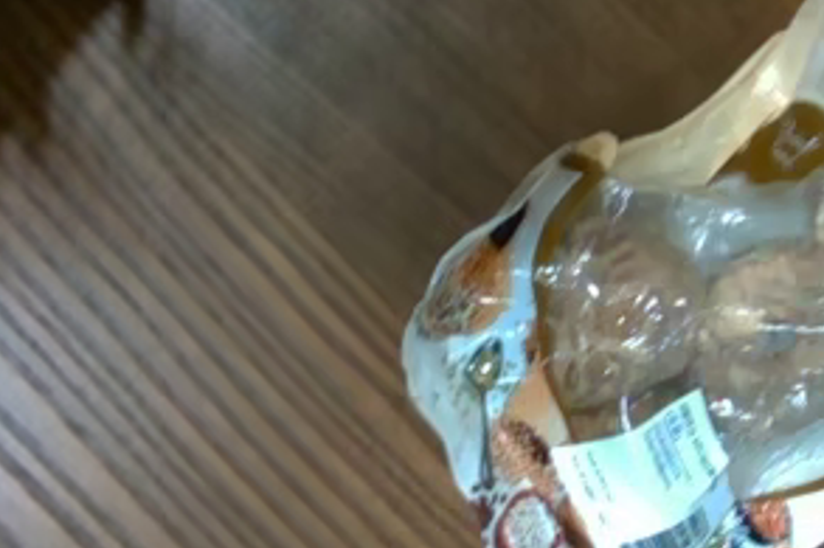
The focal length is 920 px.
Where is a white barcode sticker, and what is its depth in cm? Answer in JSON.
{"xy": [642, 476], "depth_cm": 21.5}
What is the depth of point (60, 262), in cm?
22.2
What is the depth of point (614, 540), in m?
0.226
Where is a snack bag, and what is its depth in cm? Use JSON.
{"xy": [766, 293], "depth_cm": 20.8}
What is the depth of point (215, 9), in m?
0.219
